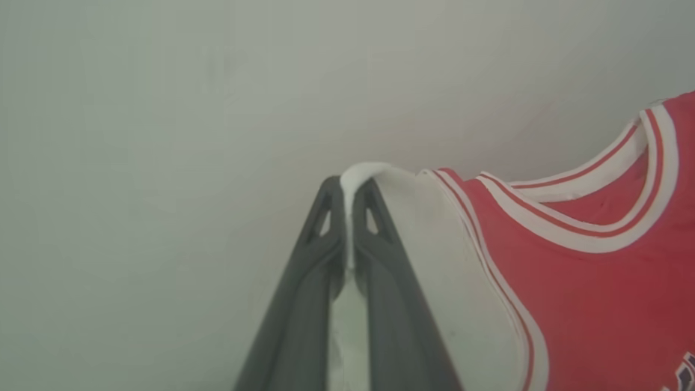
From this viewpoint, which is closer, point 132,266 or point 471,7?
point 471,7

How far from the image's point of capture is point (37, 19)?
0.228m

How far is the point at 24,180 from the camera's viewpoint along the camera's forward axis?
0.924 ft

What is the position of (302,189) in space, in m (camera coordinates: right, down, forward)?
(-0.043, -0.007, 0.349)

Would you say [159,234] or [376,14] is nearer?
[376,14]

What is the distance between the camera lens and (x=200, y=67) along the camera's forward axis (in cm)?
26.9

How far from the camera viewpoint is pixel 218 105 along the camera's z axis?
11.34 inches

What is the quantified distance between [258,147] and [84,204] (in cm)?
14.7

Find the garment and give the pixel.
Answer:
[637, 291]

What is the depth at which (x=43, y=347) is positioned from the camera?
373 mm

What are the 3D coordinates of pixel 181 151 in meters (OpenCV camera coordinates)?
(-0.136, -0.036, 0.300)

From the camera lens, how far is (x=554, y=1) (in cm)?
31.1

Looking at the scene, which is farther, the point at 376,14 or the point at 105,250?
the point at 105,250

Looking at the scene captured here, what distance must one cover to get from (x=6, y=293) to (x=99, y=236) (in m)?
0.103

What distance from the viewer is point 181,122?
0.288 meters

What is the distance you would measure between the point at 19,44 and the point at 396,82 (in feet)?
0.898

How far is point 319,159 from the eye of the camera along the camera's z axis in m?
0.336

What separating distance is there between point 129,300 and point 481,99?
0.397 meters
